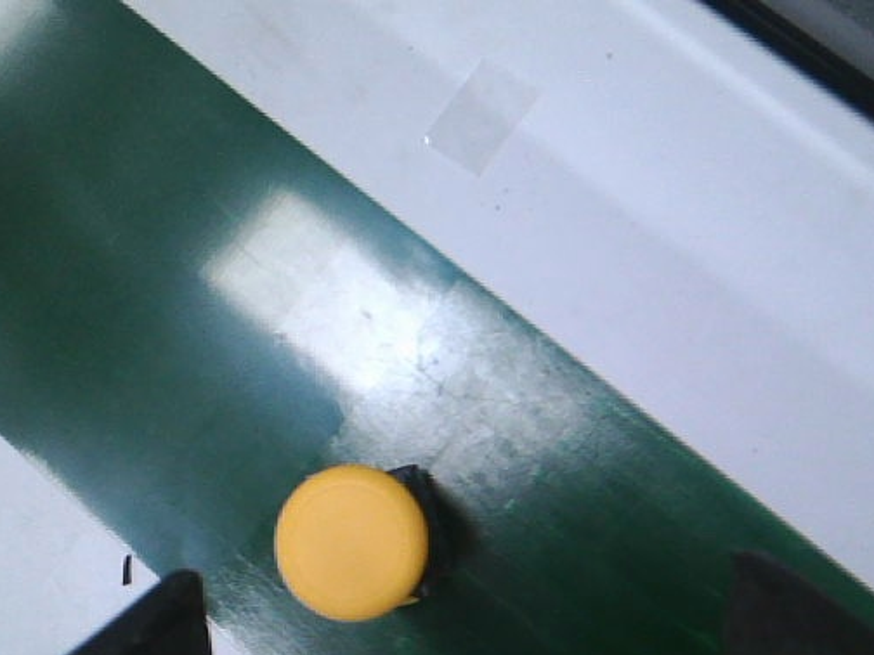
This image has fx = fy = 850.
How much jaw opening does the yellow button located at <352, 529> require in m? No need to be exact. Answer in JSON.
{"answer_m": 0.03}

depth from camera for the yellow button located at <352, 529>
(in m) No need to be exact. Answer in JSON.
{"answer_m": 0.18}

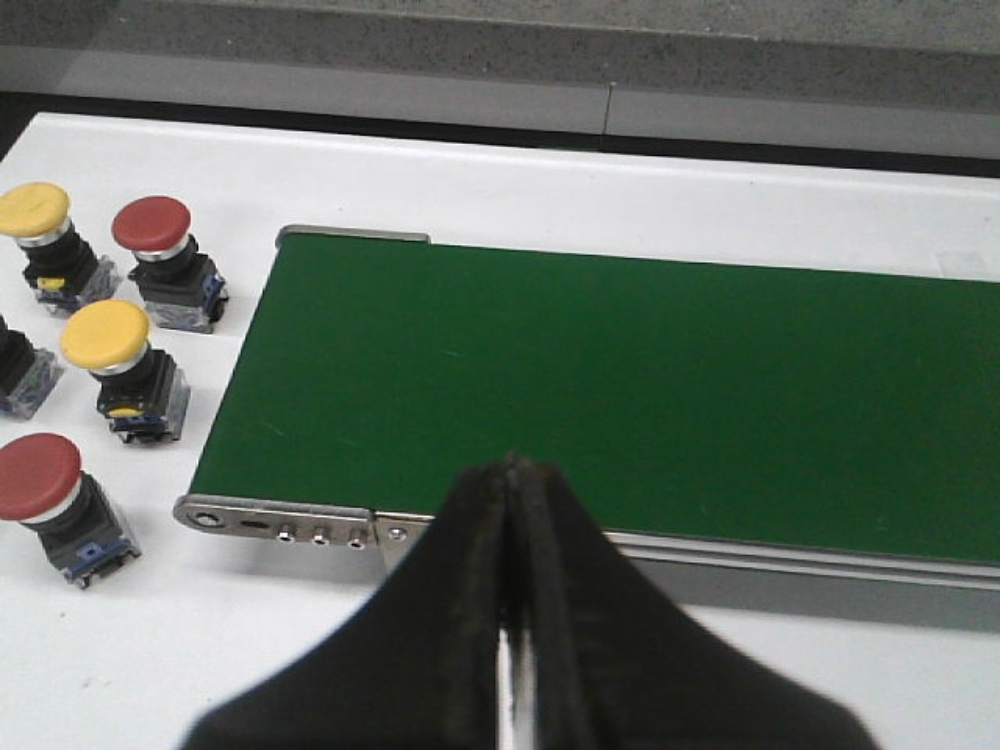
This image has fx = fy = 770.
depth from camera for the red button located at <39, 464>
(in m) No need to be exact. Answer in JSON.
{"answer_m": 0.31}

